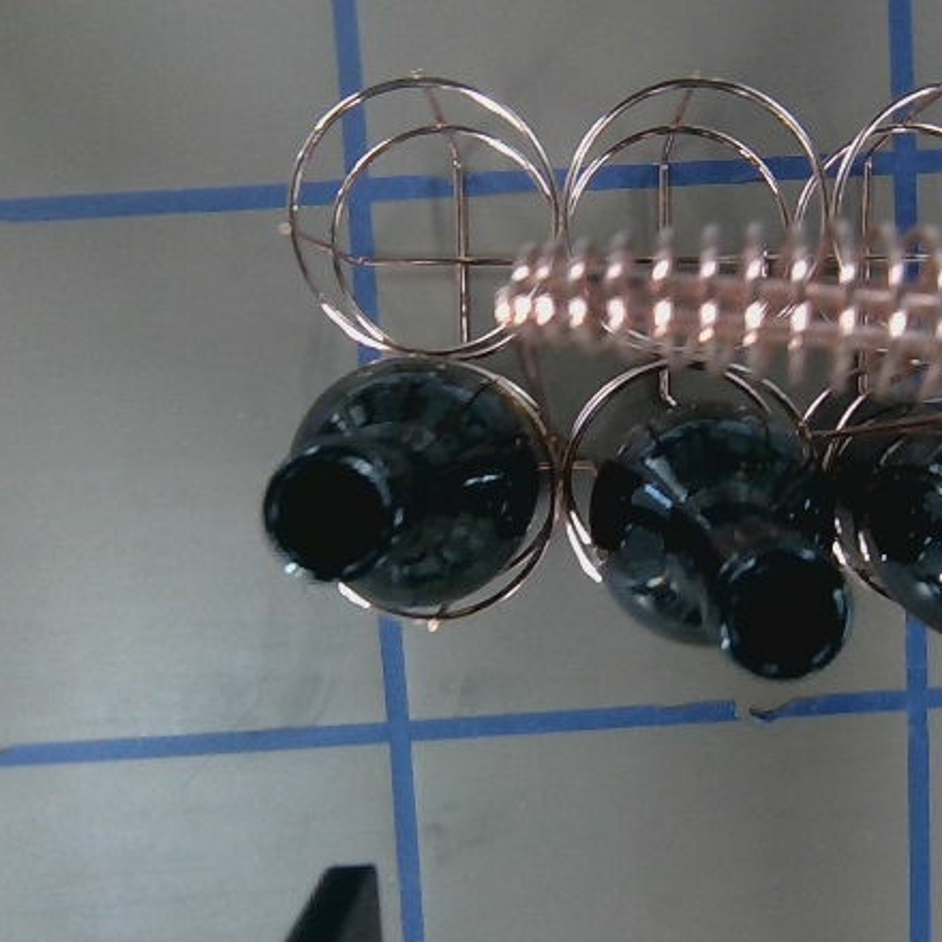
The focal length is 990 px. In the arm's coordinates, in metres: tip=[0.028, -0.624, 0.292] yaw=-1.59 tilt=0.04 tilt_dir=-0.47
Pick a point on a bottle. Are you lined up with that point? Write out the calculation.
Bottle: pixel (405, 493)
Where the gripper would land: (619, 609)
Offset right in the image: about -0.048 m
Offset up in the image: about 0.062 m
Image right, in the arm's axes = (cos(yaw), sin(yaw)) = (cos(-1.59), sin(-1.59)) = (-0.019, -1.000)
Image up, in the arm's axes = (-sin(yaw), cos(yaw)) = (1.000, -0.019)
Move = offset right * image right + offset up * image up = -0.048 * (-0.019, -1.000) + 0.062 * (1.000, -0.019) = (0.063, 0.047) m
Goal = tip + move = (0.028, -0.624) + (0.063, 0.047) = (0.091, -0.577) m
Length of the move = sqrt(0.063^2 + 0.047^2) = 0.079 m
Lined up (within 0.02 m)? 0.079 >= 0.02, so no
